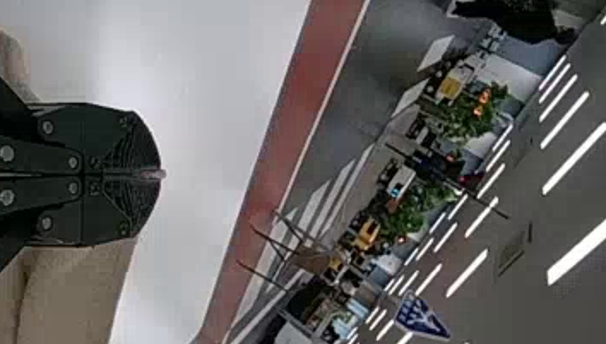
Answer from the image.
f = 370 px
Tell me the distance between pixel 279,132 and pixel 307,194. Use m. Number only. 1.91
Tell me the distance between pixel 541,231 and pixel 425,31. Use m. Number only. 3.16
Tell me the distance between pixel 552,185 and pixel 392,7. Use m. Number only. 4.10
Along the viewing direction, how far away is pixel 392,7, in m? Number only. 3.61
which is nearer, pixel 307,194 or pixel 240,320 pixel 307,194
